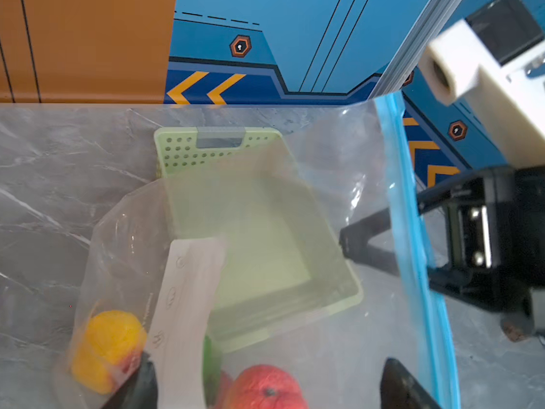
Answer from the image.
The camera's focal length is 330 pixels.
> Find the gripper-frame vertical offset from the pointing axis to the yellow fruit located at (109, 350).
Down by 16.5 cm.
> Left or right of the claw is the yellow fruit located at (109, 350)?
Left.
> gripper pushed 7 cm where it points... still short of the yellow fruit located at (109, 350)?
Yes.
